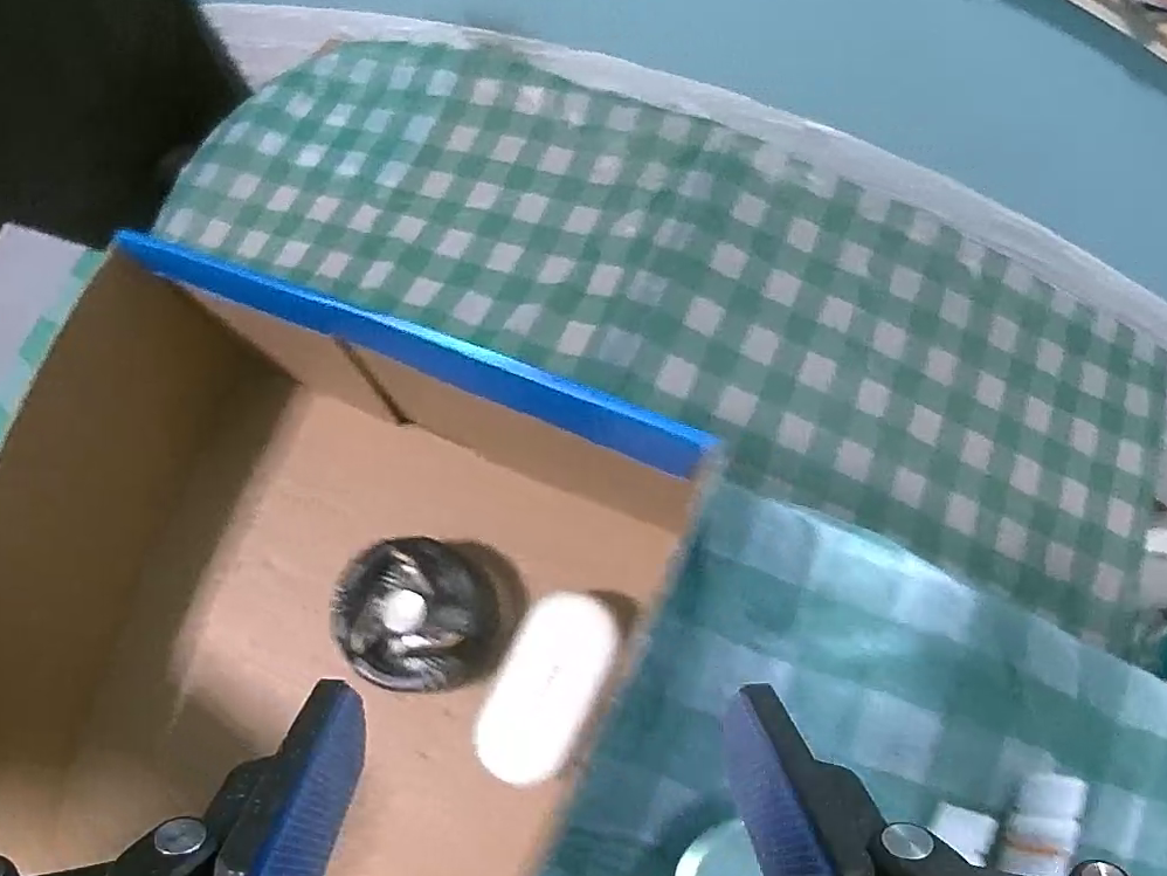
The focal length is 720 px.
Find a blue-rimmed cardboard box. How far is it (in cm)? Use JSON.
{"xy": [218, 432], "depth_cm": 31.2}
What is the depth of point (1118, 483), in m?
0.558
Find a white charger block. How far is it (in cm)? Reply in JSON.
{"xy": [549, 685], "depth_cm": 24.4}
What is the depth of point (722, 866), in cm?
19.3
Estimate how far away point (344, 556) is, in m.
0.291
